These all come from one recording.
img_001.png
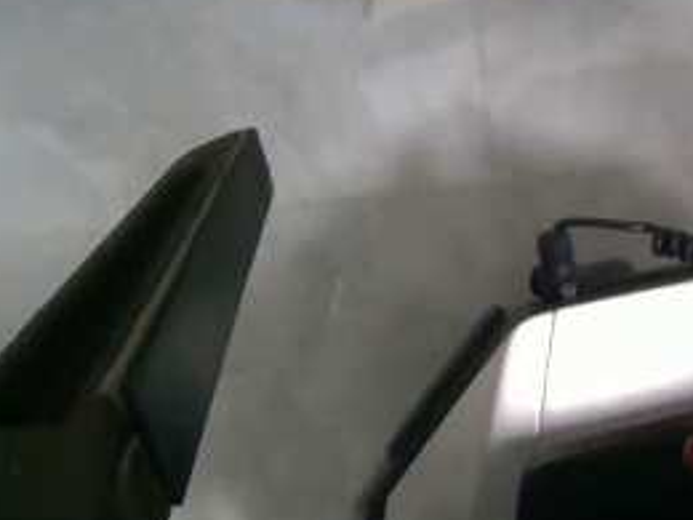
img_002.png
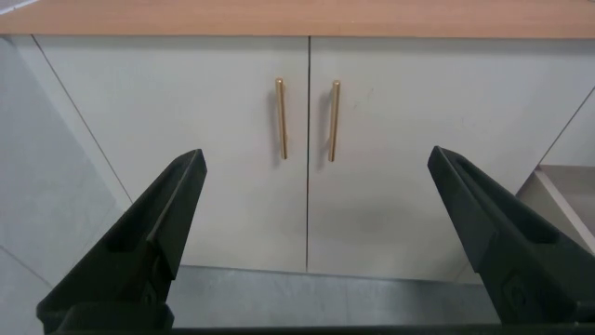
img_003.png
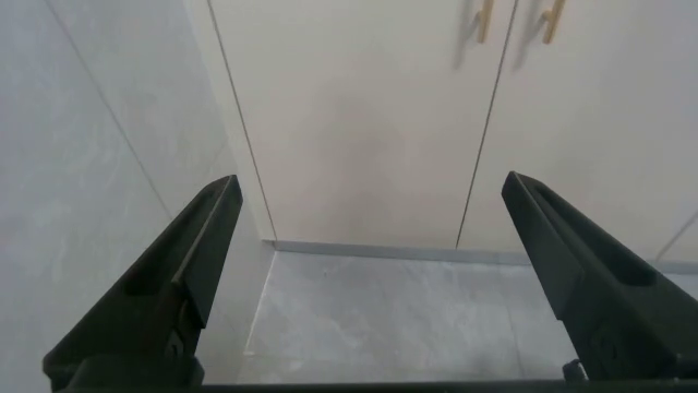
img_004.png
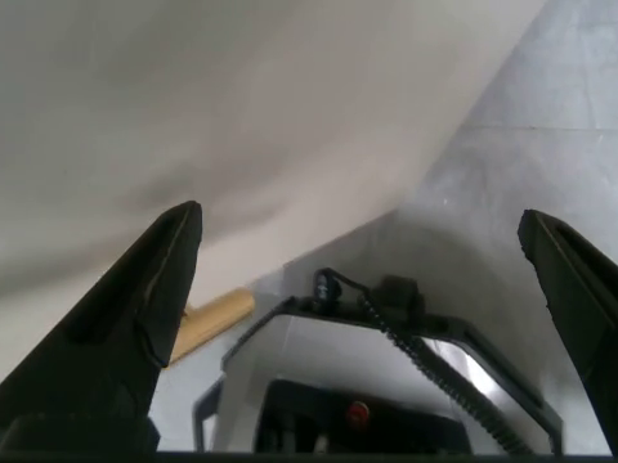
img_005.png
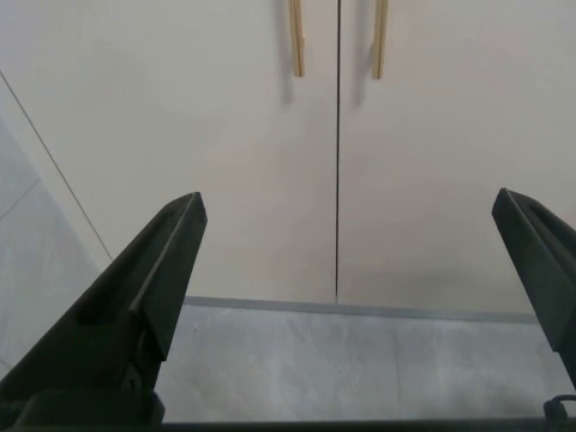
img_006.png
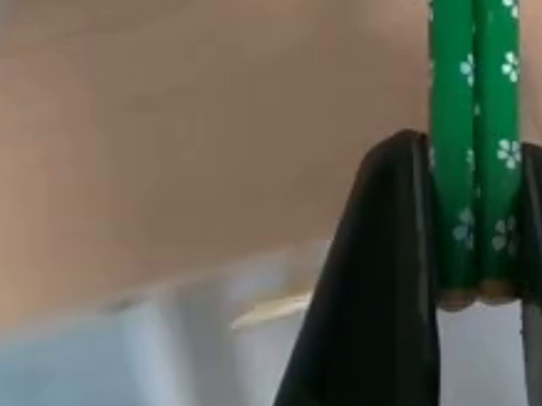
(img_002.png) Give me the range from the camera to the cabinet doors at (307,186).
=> about 50.7 centimetres
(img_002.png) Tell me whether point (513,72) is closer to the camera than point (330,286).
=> yes
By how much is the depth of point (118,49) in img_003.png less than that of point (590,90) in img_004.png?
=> 17.7 centimetres
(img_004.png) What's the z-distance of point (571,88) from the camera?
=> about 55.1 centimetres
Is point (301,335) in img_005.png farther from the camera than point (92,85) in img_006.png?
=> yes
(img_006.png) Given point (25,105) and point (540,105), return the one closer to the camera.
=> point (540,105)
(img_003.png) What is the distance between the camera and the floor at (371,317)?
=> about 75.0 centimetres
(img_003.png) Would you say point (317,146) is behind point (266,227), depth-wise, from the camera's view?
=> no
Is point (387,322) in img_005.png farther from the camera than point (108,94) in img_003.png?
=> yes
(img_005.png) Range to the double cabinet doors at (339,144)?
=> about 41.9 centimetres
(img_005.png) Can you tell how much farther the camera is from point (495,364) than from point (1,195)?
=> about 13.9 centimetres
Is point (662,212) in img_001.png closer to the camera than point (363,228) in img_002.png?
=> no
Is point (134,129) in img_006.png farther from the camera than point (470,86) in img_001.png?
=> no
